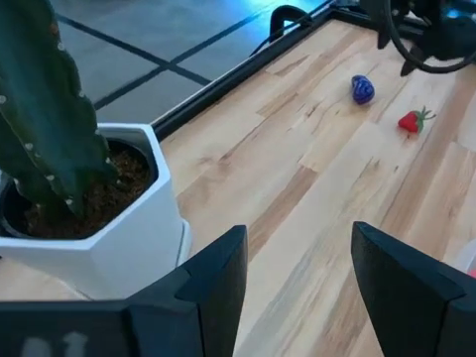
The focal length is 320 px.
The white hexagonal pot seen at (109,264) is the target. How far do I shift sideways and vertically to align (centimeters)? Round it. Say it as you would aloud.

Left by thirteen centimetres, down by eight centimetres

Must the jaws be moved left so they line up with the ribbed cactus seen at (21,100)? (Y/N)

Y

up or down in the cam view to aim at the ribbed cactus seen at (21,100)

Up

How far ahead, along the approach direction, is the ribbed cactus seen at (21,100) from the gripper fingers (centimeters)? Round it. Say it as you would aloud.

Eight centimetres

Looking down the gripper's axis, how far ahead of the tips is the white hexagonal pot seen at (109,264) (centimeters)? Round it. Say it as you would aloud.

Ten centimetres

